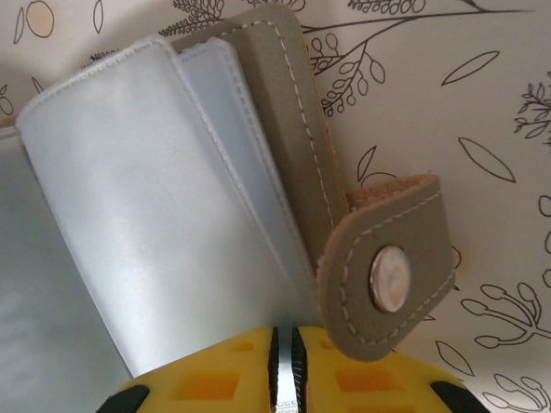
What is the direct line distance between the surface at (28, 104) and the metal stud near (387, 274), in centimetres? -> 9.6 cm
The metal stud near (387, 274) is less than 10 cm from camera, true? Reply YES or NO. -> YES
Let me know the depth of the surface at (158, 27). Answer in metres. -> 0.087 m
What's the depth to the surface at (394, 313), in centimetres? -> 6.2 cm
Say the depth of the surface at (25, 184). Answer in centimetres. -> 9.8 cm
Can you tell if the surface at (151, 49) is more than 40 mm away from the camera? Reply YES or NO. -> YES
